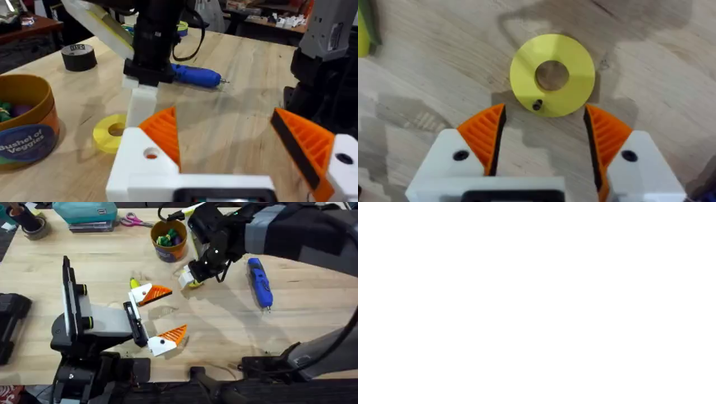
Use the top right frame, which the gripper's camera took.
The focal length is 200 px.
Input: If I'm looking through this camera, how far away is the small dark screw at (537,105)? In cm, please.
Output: 21.5 cm
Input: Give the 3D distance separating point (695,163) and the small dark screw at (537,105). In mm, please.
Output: 206 mm
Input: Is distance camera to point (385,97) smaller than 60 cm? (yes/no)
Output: Yes
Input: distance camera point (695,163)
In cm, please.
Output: 24.7 cm
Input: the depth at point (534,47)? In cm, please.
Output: 20.4 cm
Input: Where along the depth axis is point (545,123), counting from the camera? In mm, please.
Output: 246 mm
